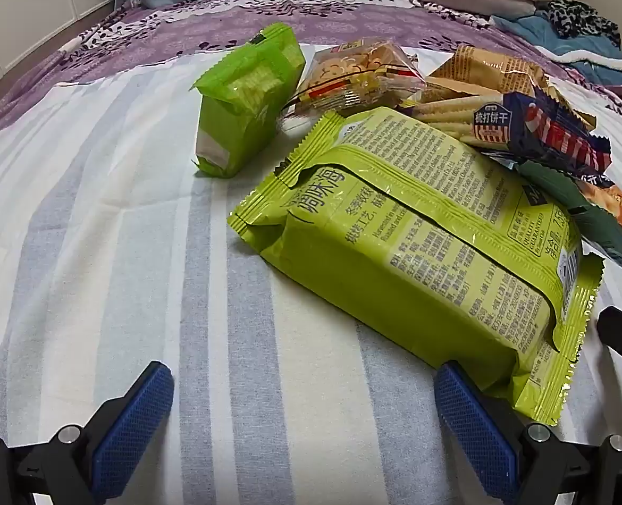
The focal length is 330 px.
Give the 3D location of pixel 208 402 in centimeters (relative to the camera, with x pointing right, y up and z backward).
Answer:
(-3.5, -5.1, -10.0)

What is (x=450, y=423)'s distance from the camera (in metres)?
0.087

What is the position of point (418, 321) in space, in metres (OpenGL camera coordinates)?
(0.034, -0.022, -0.098)

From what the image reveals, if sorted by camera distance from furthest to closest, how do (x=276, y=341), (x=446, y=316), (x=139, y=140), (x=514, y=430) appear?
(x=139, y=140), (x=276, y=341), (x=446, y=316), (x=514, y=430)

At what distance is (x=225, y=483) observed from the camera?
0.272 ft

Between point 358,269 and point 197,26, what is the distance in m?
0.850

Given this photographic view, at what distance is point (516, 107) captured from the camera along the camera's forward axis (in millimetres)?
83

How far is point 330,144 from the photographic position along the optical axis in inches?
5.30

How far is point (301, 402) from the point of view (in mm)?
101

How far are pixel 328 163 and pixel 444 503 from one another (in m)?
0.123

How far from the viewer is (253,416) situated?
9.8 centimetres

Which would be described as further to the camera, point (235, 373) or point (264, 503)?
point (235, 373)

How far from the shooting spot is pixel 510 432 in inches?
2.43

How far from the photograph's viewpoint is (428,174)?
4.12 inches

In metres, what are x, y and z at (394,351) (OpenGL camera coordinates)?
(0.030, -0.035, -0.112)

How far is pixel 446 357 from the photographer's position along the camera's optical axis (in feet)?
0.322

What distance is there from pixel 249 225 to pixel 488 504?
140mm

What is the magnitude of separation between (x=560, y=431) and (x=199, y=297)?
157 mm

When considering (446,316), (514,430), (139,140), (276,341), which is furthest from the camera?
(139,140)

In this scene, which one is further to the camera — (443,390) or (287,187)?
(287,187)

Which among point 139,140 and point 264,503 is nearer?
point 264,503

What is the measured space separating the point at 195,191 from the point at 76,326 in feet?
0.297

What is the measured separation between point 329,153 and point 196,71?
0.286 m
